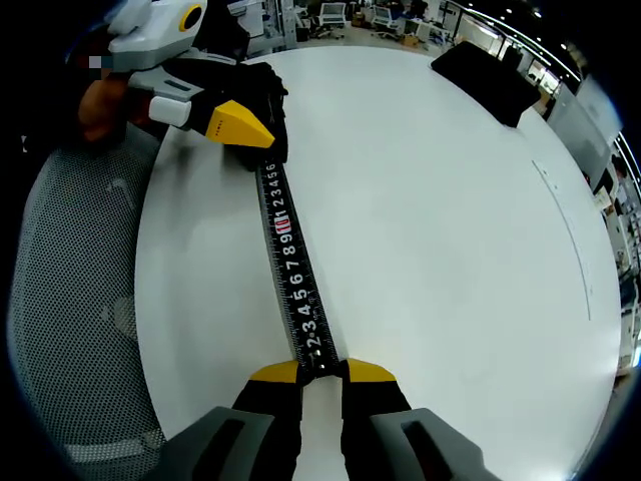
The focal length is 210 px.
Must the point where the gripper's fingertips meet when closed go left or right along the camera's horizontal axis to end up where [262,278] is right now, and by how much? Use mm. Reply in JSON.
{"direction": "left", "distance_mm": 45}

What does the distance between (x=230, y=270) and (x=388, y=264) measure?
115 millimetres

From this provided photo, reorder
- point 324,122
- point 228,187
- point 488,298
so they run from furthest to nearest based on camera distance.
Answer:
point 324,122 > point 228,187 > point 488,298

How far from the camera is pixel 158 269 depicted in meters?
0.148

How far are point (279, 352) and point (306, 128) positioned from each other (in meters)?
0.207

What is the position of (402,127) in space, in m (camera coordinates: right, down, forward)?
(0.091, -0.144, 0.197)

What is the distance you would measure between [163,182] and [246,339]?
195 millimetres

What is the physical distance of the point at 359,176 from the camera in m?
0.172

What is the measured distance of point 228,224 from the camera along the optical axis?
0.524 feet

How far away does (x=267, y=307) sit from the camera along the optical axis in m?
0.138

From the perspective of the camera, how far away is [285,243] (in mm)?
132

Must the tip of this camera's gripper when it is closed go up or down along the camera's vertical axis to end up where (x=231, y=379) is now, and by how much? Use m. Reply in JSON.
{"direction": "down", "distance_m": 0.026}

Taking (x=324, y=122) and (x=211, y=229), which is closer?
(x=211, y=229)

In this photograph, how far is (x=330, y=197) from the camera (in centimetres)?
16.5

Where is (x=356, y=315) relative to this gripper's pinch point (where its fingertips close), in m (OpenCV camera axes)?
(0.019, -0.022, 0.011)

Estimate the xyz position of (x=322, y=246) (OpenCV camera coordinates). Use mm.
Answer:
(0, -6, 152)

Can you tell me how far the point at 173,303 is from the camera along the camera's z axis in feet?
0.455

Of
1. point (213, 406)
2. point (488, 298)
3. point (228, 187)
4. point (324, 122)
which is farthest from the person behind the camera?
point (324, 122)

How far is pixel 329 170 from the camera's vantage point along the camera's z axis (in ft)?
0.572

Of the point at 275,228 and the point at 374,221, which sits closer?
the point at 275,228

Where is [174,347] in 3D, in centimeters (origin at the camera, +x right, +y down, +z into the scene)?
(-11.6, 7.3, 12.7)

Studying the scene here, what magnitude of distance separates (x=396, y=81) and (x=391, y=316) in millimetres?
345

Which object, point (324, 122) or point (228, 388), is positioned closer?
point (228, 388)

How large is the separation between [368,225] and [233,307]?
11.5 cm

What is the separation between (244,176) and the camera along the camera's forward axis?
0.576 feet

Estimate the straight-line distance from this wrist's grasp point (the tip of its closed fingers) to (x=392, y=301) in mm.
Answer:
55

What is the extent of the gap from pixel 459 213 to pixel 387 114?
0.145 meters
